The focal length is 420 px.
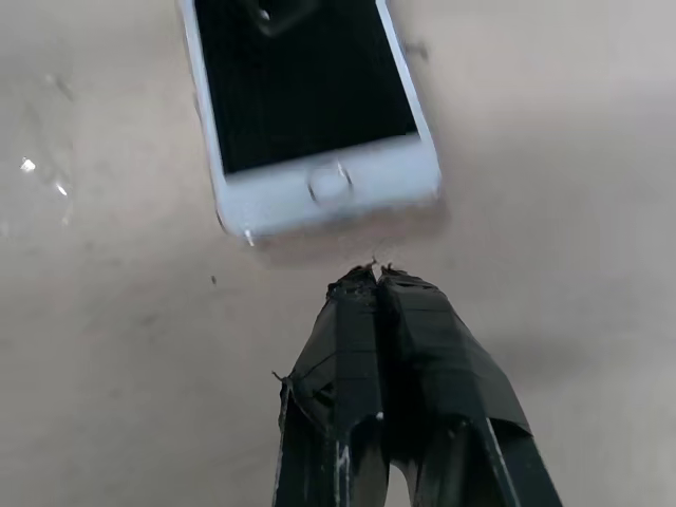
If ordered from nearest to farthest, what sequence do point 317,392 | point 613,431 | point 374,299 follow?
point 317,392, point 374,299, point 613,431

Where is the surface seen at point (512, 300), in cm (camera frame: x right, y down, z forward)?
(4.8, 1.3, 11.1)

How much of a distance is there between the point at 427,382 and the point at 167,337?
7.8 cm

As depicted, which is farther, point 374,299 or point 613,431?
point 613,431

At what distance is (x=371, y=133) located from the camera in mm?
114

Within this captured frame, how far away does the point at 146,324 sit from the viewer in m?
0.112

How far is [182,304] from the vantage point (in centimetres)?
11.3

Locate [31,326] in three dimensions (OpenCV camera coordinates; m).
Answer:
(-0.082, 0.020, 0.112)

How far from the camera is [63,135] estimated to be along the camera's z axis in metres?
0.122

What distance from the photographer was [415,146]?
11.5 cm

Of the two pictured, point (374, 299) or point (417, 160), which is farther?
point (417, 160)

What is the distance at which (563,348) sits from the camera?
10.8 centimetres

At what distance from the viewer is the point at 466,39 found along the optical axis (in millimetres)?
126

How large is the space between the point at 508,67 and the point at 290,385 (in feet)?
0.376

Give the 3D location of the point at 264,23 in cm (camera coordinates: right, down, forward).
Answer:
(-2.0, -6.7, 12.1)

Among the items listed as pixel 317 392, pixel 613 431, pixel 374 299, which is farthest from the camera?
pixel 613 431

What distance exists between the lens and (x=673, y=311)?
4.34 inches

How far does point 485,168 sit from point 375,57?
0.045m

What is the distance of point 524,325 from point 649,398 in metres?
0.036

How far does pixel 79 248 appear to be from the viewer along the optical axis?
11.6 cm

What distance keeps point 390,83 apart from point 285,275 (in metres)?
0.061

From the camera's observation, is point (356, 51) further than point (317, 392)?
Yes

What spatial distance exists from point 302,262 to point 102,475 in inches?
2.89
